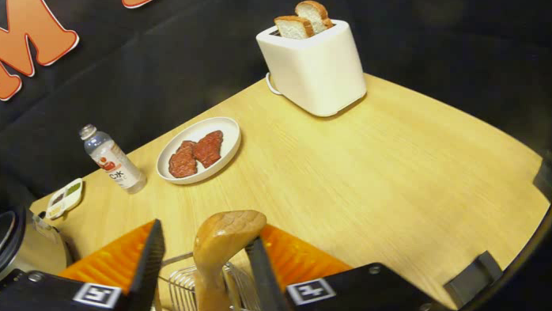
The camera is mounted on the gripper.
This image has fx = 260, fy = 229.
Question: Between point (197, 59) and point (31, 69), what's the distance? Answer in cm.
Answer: Roughly 46.6 cm in a straight line.

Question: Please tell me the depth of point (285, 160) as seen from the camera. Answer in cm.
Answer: The depth is 40.5 cm.

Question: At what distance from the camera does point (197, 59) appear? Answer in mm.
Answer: That's 581 mm.

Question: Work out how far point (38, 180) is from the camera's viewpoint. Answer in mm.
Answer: The depth is 589 mm.

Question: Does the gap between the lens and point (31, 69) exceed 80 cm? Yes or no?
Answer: no

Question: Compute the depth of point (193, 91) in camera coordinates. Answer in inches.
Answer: Close to 24.8 in.

